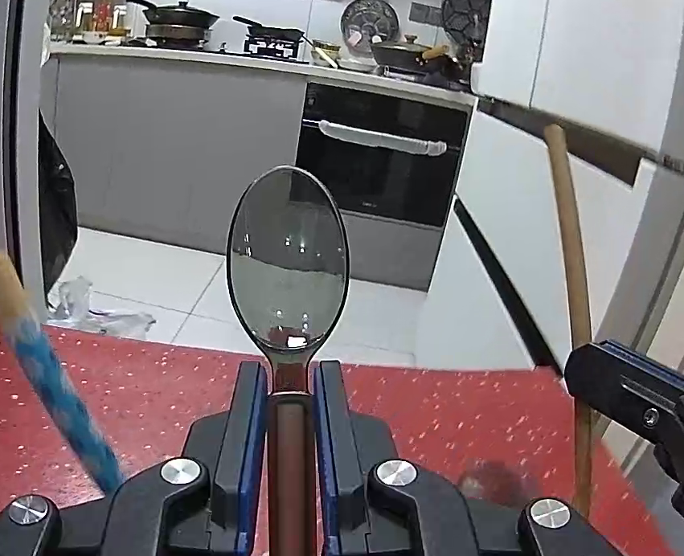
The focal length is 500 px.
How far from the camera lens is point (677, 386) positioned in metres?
0.119

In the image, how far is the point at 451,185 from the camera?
1.798 metres

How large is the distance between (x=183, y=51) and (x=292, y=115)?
0.475 m

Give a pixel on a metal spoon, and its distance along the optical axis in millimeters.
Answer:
[288,255], 132 millimeters

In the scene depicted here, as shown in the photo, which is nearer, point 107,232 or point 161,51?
point 161,51

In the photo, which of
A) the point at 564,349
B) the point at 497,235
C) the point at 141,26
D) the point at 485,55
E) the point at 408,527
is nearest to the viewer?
the point at 408,527

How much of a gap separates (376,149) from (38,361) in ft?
5.714

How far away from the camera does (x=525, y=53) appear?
2.789 ft

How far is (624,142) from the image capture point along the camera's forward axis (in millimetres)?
489

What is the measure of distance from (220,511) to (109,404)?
330 mm

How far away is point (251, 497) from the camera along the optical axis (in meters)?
0.078

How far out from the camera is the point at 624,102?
488 millimetres

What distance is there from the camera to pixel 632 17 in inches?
18.11

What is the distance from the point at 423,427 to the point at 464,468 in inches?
2.20

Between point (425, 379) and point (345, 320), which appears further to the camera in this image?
point (345, 320)

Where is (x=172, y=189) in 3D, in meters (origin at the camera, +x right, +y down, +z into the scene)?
(-0.659, -0.344, 1.836)

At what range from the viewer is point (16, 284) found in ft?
0.265

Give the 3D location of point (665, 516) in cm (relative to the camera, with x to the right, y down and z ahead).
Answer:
(36.0, 26.3, 41.4)

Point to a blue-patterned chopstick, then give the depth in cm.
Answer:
(46,367), 8.3 cm
